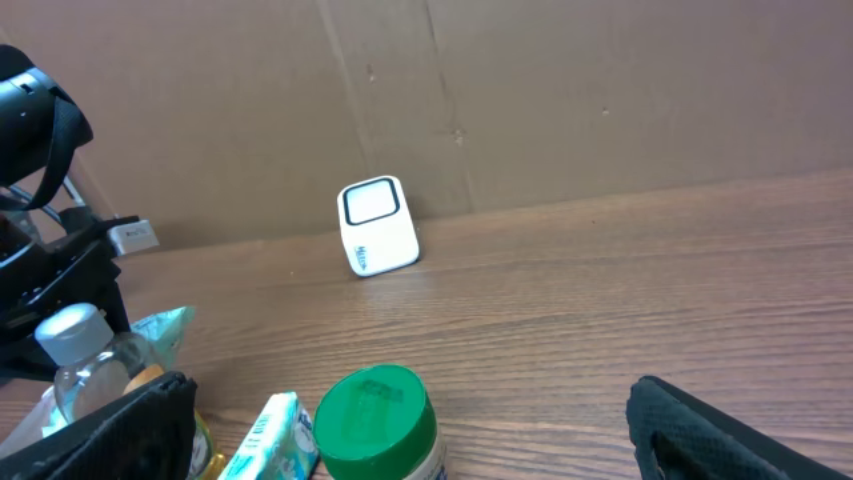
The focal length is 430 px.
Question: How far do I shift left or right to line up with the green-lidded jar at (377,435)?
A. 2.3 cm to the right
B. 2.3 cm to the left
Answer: B. 2.3 cm to the left

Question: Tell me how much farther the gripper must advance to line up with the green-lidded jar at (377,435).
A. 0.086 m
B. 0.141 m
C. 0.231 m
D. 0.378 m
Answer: A. 0.086 m

